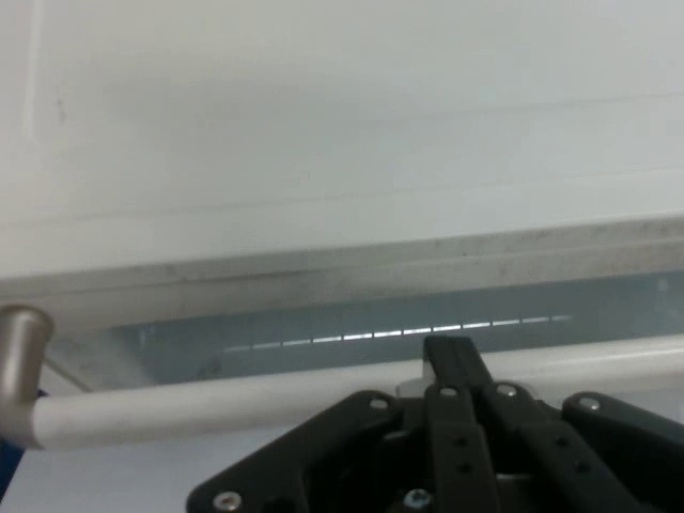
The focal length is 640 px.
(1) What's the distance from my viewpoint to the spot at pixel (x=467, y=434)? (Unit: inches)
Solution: 4.5 inches
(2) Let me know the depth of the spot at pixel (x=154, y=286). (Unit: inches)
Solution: 9.6 inches
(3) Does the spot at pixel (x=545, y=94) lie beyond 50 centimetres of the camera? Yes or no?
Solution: no
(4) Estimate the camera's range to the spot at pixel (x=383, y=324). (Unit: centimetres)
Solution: 52.4 centimetres
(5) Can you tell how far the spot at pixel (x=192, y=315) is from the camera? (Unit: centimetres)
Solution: 26.3 centimetres
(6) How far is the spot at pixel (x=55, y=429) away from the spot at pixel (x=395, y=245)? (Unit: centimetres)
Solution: 13.4 centimetres
